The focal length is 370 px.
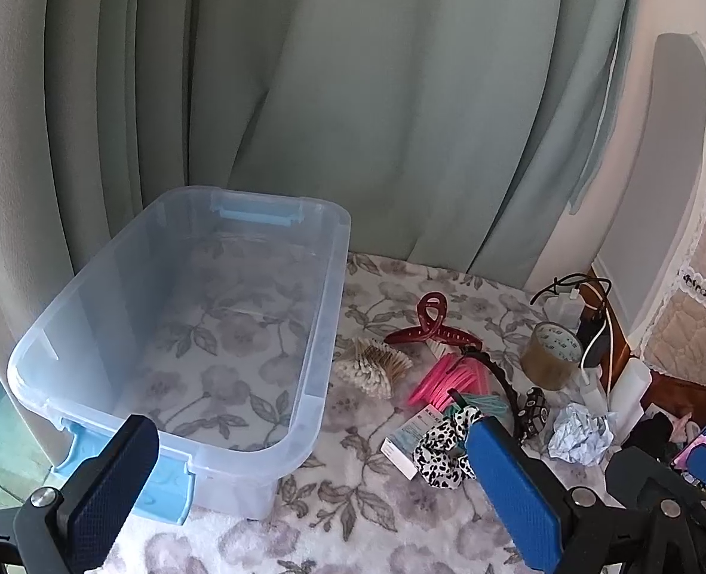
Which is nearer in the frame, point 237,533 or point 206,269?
point 237,533

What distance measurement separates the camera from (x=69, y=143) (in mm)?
212

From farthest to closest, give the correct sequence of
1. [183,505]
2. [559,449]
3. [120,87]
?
1. [559,449]
2. [120,87]
3. [183,505]

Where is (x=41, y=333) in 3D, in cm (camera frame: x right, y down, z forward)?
(-21.2, 2.8, 18.3)

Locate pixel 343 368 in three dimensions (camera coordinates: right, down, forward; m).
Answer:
(-0.010, 0.089, 0.397)

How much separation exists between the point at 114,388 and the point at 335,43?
464 mm

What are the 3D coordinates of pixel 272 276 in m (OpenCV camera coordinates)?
(-0.100, -0.013, 0.450)

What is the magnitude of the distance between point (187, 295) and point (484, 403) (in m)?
0.39

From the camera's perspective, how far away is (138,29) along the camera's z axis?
1.001 ft

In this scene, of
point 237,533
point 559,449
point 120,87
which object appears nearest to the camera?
point 237,533

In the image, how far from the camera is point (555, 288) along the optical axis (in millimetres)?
620

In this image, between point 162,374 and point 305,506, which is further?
point 162,374

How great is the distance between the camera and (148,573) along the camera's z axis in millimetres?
194

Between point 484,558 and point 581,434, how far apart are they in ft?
0.56

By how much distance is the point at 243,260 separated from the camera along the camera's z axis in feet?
1.40

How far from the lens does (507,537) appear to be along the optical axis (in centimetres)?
27.5

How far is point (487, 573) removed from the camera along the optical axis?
244 millimetres

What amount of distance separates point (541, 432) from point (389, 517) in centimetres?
22.7

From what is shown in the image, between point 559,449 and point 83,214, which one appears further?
point 559,449

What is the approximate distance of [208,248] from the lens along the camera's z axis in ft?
1.35

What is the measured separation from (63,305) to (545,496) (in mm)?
295

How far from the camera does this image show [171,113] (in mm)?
409

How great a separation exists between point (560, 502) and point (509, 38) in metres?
0.48
